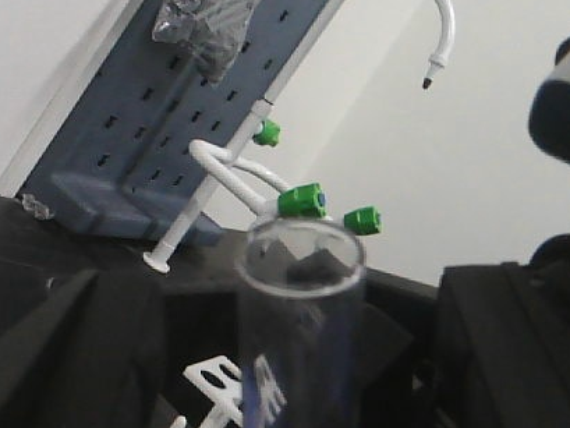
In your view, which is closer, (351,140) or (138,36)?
(138,36)

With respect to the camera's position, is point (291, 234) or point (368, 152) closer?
point (291, 234)

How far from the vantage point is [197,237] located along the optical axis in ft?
3.77

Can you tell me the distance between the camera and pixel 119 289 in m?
0.11

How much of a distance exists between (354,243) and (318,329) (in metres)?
0.01

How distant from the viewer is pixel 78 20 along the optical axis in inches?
32.12

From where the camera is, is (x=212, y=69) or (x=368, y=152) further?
(x=368, y=152)

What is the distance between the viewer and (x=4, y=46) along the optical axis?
76.0 centimetres

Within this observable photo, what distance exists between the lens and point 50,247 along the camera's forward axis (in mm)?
833

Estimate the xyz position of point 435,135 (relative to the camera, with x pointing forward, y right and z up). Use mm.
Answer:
(1543, 340, 175)

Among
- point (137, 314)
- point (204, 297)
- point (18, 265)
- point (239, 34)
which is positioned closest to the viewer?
point (137, 314)

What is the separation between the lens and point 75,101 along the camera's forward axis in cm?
87.4

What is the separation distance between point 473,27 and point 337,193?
0.49 meters

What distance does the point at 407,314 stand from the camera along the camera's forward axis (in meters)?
0.18

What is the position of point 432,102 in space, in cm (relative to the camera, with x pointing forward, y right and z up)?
(154.9, 33.7, 25.3)

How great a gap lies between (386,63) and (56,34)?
0.95 metres

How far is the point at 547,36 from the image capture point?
4.786 ft

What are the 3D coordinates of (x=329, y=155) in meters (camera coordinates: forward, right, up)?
(1.635, 0.106, 0.138)

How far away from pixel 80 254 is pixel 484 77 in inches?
39.59

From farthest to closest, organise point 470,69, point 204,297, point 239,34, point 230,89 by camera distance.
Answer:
point 470,69 > point 230,89 > point 204,297 > point 239,34

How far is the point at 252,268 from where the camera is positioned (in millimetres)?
108

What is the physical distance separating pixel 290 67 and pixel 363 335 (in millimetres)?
823
